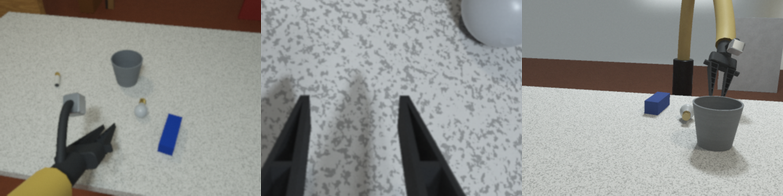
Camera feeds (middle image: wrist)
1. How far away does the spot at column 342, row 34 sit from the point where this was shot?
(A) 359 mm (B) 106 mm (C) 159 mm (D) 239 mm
C
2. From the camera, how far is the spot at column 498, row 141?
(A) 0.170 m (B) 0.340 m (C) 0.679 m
A
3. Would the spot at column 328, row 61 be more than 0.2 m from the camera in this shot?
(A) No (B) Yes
A
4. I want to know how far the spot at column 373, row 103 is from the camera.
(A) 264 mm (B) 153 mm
B
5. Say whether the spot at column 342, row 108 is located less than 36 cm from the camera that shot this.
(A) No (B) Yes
B
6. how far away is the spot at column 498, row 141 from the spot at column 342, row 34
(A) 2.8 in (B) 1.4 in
A
